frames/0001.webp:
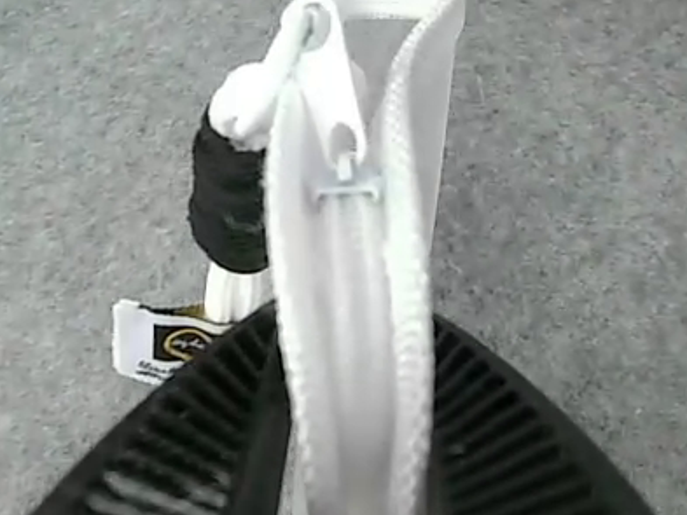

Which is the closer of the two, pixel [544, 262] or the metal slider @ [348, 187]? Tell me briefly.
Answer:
It's the metal slider @ [348, 187].
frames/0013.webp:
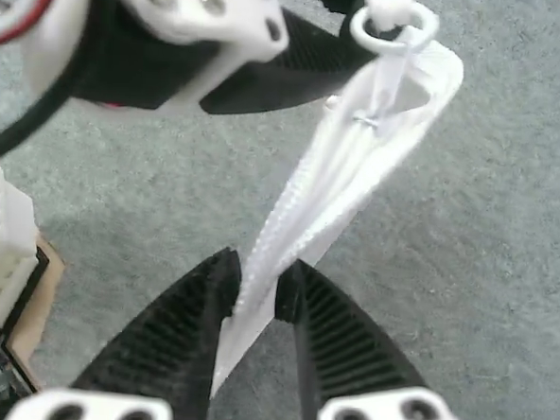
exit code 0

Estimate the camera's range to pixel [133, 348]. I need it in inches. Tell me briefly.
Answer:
3.6 in.
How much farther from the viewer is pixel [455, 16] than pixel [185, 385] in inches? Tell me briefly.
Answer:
11.4 in.
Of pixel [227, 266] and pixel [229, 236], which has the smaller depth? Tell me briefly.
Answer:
Pixel [227, 266] is closer.
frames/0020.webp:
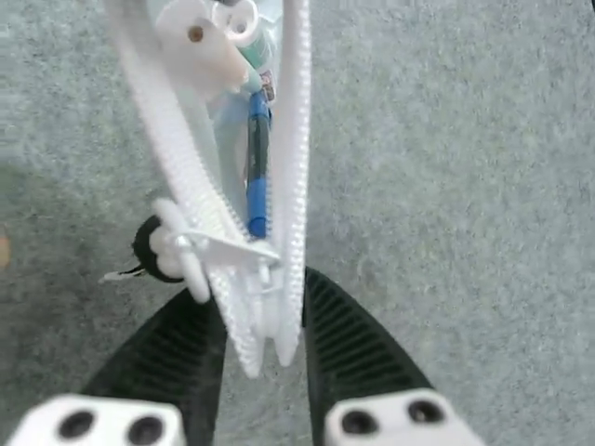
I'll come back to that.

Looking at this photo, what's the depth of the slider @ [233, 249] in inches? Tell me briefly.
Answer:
Its depth is about 4.2 in.
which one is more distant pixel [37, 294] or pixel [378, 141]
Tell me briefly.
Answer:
Pixel [378, 141] lies farther out.
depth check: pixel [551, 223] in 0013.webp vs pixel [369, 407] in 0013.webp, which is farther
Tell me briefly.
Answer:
Farther: pixel [551, 223] in 0013.webp
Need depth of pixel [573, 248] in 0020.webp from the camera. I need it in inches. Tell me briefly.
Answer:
I'd say 14.2 in.
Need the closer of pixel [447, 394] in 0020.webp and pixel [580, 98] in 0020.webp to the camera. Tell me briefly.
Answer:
That's pixel [447, 394] in 0020.webp.
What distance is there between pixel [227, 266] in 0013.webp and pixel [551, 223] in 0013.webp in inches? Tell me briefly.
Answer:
Somewhere around 12.3 in.
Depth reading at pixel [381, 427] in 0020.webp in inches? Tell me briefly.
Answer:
Roughly 2.8 in from the viewpoint.
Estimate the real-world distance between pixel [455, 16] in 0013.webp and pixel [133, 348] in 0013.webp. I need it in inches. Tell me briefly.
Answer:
About 15.3 in, straight-line.
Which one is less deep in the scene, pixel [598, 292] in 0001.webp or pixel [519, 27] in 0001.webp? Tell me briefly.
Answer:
Pixel [598, 292] in 0001.webp sits closer.
